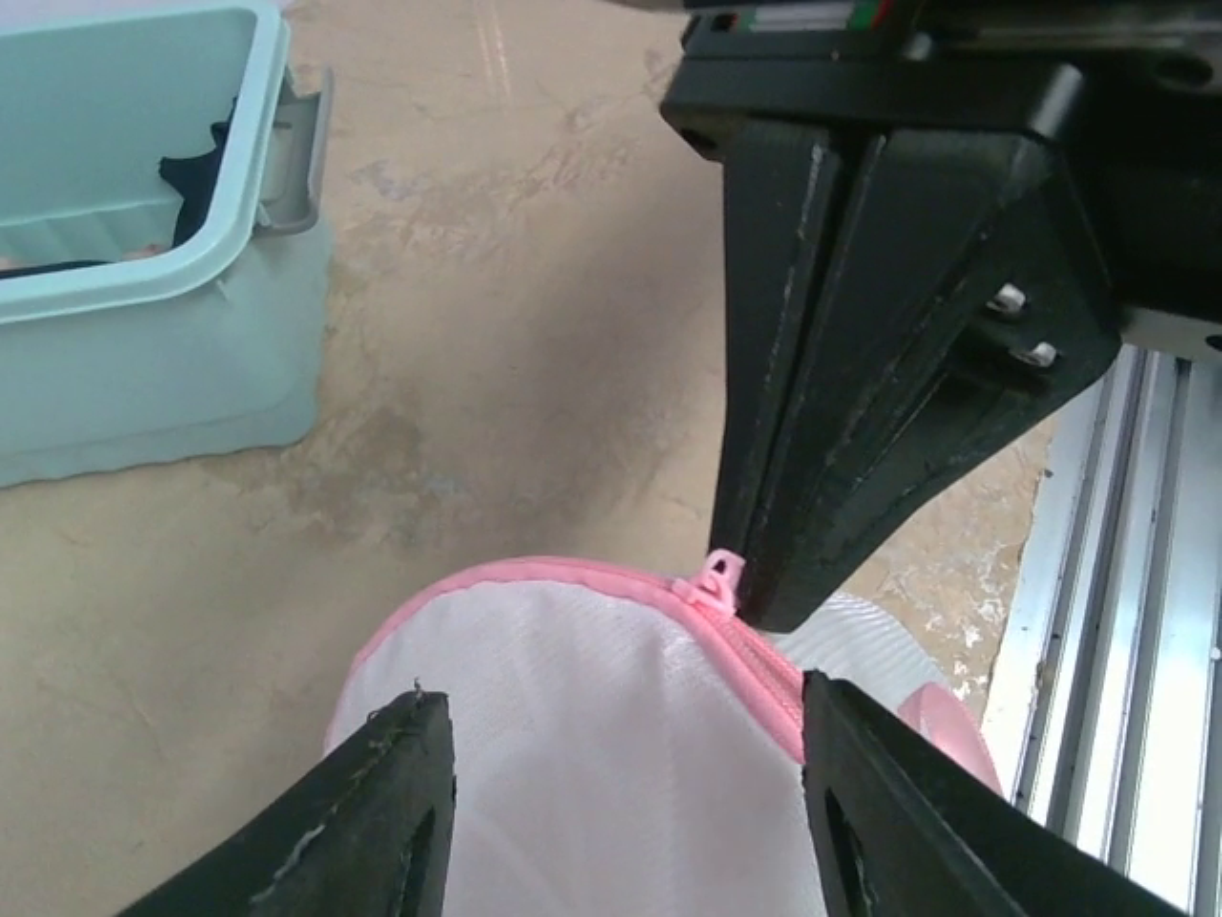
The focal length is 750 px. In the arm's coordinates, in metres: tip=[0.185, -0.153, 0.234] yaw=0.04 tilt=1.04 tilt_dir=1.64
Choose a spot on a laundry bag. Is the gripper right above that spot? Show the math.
Laundry bag: pixel (625, 717)
Going straight down, the gripper lands at: (658, 883)
Offset right in the image ≈ -0.002 m
Offset up in the image ≈ 0.010 m
Image right, in the arm's axes = (cos(yaw), sin(yaw)) = (cos(0.04), sin(0.04)) = (0.999, 0.040)
Image up, in the arm's axes = (-sin(yaw), cos(yaw)) = (-0.040, 0.999)
Move = offset right * image right + offset up * image up = -0.002 * (0.999, 0.040) + 0.010 * (-0.040, 0.999) = (-0.002, 0.010) m
Goal = tip + move = (0.185, -0.153) + (-0.002, 0.010) = (0.183, -0.143) m
Length of the move = sqrt((-0.002)^2 + 0.010^2) = 0.010 m
Lined up (within 0.02 m)? 0.010 < 0.02, so yes
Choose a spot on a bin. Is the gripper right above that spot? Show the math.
Bin: pixel (184, 352)
Going straight down, the gripper lands at: (658, 883)
Offset right in the image ≈ -0.192 m
Offset up in the image ≈ 0.189 m
Image right, in the arm's axes = (cos(yaw), sin(yaw)) = (cos(0.04), sin(0.04)) = (0.999, 0.040)
Image up, in the arm's axes = (-sin(yaw), cos(yaw)) = (-0.040, 0.999)
Move = offset right * image right + offset up * image up = -0.192 * (0.999, 0.040) + 0.189 * (-0.040, 0.999) = (-0.199, 0.181) m
Goal = tip + move = (0.185, -0.153) + (-0.199, 0.181) = (-0.014, 0.028) m
Length of the move = sqrt((-0.199)^2 + 0.181^2) = 0.269 m
Lined up (within 0.02 m)? 0.269 >= 0.02, so no
